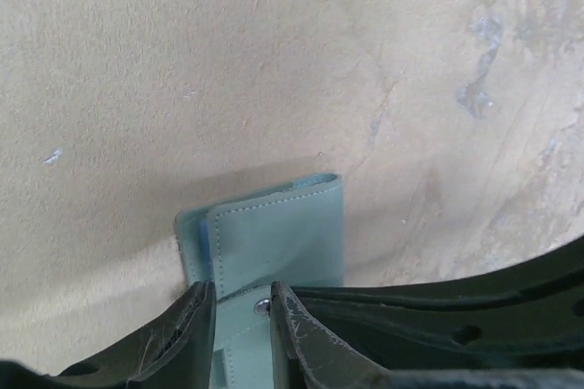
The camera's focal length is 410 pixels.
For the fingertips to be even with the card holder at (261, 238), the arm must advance 1.2 in.
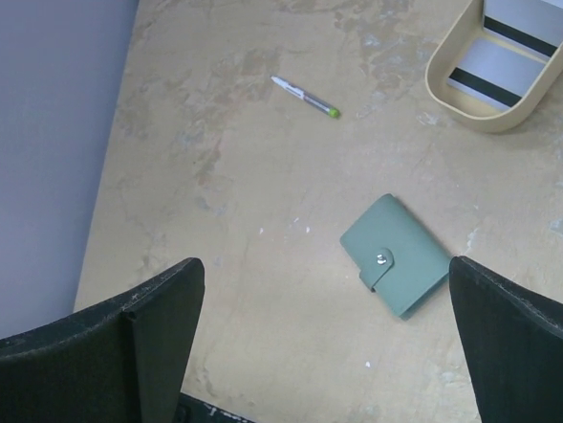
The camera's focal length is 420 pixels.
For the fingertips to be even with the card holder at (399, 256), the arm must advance 5.7 in.
